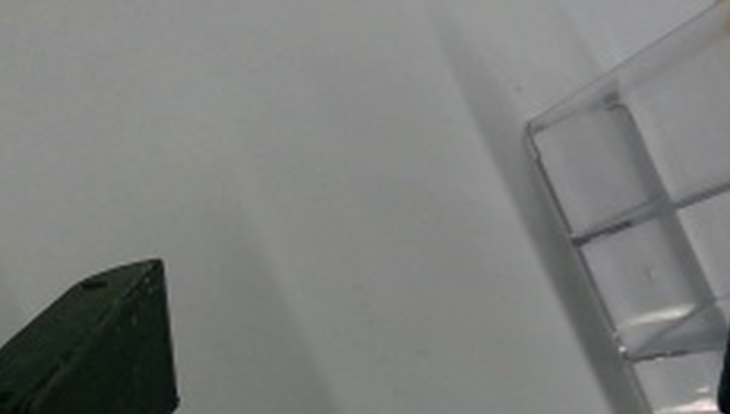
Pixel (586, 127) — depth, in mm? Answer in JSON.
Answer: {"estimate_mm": 217}
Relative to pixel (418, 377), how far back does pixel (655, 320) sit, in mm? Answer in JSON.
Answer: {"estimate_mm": 37}
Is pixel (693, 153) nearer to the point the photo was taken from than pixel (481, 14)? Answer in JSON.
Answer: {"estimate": true}
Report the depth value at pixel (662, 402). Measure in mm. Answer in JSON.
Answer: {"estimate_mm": 217}
